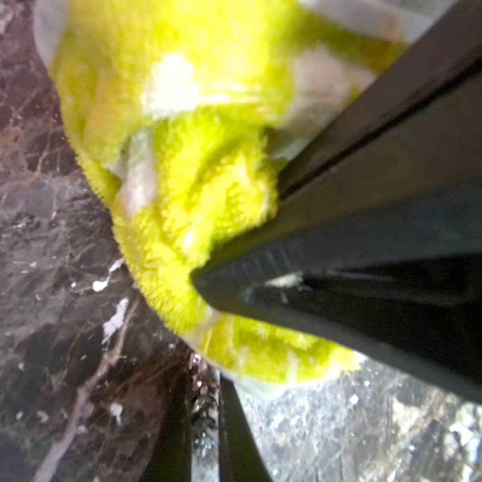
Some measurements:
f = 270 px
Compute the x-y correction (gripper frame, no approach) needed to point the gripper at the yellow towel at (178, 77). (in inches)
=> Roughly 0 inches to the left and 4 inches up.
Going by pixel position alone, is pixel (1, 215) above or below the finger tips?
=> In the frame, pixel (1, 215) is above the finger tips.
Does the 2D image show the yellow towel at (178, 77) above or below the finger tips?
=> The yellow towel at (178, 77) appears above the finger tips in the 2D image.
